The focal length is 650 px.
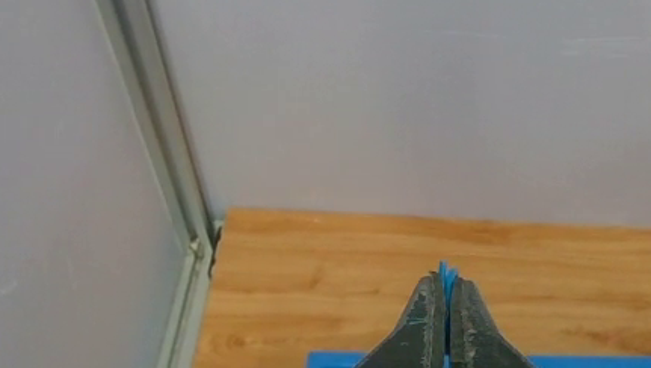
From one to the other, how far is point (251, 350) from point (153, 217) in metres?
0.14

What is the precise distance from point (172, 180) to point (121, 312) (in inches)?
5.65

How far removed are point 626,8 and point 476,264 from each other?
0.941ft

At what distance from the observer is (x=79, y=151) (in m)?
0.47

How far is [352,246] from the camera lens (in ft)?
2.17

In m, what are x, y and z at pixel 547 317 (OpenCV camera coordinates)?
(0.213, 0.129, 0.598)

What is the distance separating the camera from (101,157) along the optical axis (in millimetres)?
504

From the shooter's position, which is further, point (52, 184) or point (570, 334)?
point (570, 334)

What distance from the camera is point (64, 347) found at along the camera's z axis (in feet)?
1.50

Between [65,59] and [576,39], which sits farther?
[576,39]

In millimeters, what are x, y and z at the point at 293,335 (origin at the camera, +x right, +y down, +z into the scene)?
(-27, 138, 603)

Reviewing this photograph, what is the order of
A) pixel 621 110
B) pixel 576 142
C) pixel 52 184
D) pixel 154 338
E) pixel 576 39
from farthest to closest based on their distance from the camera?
1. pixel 154 338
2. pixel 576 142
3. pixel 621 110
4. pixel 576 39
5. pixel 52 184

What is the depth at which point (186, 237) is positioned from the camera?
2.254ft

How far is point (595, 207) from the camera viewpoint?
2.099ft

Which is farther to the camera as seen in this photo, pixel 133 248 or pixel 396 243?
pixel 396 243

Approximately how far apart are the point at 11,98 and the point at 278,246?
1.048 feet

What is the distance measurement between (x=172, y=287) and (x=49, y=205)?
0.800ft

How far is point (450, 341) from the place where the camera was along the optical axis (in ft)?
0.34

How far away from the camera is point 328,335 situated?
0.60 meters

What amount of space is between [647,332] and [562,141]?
205 millimetres

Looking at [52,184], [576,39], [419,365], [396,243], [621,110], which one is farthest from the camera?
[396,243]

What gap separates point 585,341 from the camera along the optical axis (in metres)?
0.58

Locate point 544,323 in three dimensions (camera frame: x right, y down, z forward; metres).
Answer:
(0.208, 0.134, 0.593)
